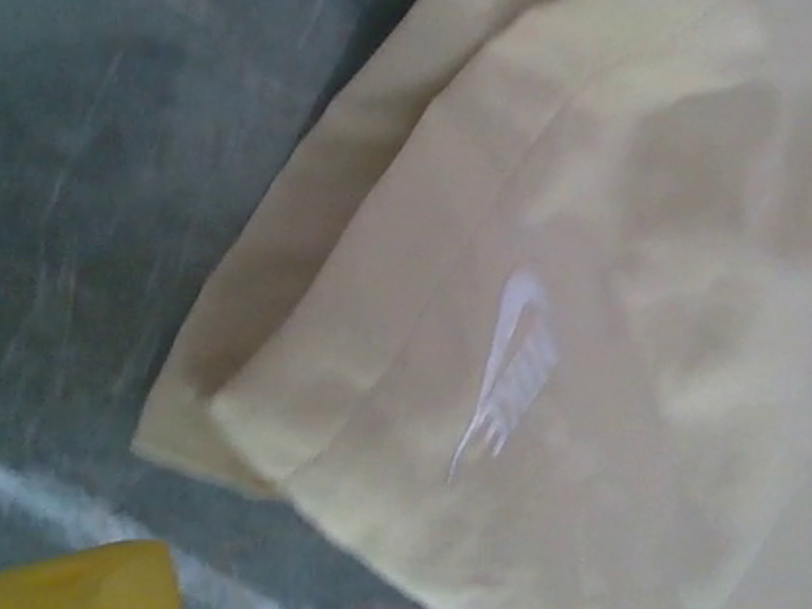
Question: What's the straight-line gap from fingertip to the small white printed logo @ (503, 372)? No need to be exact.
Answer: I'd put it at 2 in.

